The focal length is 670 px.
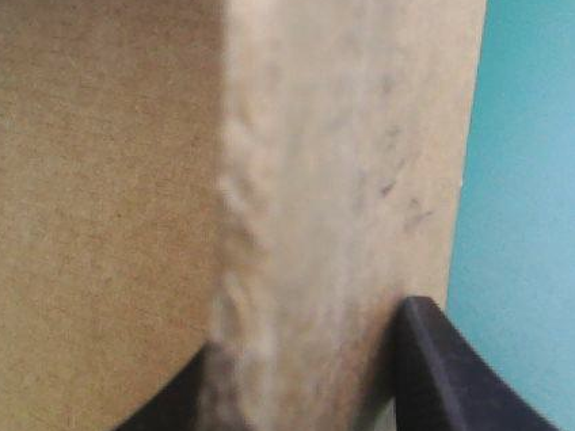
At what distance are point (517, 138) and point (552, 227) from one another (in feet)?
0.208

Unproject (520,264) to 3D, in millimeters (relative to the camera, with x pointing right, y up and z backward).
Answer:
(139, -30, -395)

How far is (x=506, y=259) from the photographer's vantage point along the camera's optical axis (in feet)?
1.310

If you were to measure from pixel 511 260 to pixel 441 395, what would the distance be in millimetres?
331

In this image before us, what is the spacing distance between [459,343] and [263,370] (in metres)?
0.034

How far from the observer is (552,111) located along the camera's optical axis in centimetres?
42.4

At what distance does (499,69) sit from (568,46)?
0.156 ft

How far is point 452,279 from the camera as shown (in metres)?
0.405

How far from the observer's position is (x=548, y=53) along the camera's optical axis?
440 millimetres

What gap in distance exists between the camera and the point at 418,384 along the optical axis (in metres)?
0.100

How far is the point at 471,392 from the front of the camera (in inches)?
3.43

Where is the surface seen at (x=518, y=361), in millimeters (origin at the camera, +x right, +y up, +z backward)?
(130, -82, -377)

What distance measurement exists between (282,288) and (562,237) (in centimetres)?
35.6

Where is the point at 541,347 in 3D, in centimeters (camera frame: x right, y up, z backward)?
(14.3, -7.4, -37.6)

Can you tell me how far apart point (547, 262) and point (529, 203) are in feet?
0.126

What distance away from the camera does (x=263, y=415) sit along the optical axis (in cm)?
8.2

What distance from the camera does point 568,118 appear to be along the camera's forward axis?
41.8 cm

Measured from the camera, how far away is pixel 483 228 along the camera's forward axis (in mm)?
410
